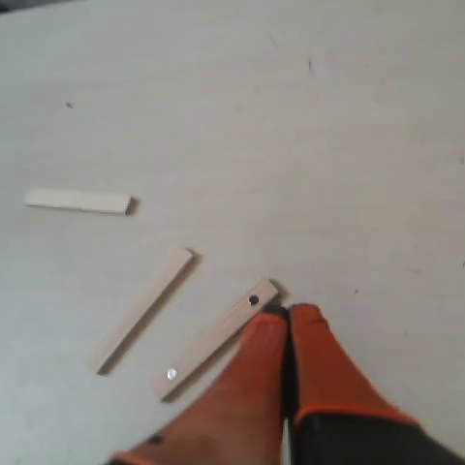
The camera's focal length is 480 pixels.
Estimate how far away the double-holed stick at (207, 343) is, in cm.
33.1
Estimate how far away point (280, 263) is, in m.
0.366
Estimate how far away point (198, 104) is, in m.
0.478
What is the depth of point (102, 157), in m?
0.469
